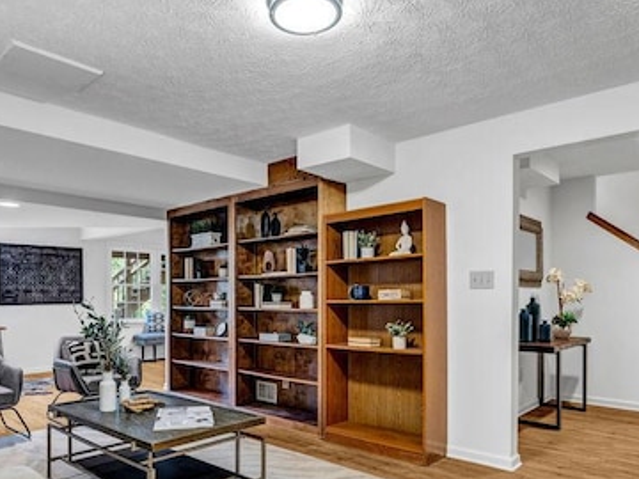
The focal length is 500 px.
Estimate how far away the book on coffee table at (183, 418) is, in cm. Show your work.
Opposite edges: (154, 421), (214, 417)
Physical size ~ 33.8 cm
Apparent size = sqrt((214 - 154)**2 + (421 - 417)**2) = 60 px
Distance = focal length * physical size / apparent size = 500 * 33.8 / 60 = 281.7 cm
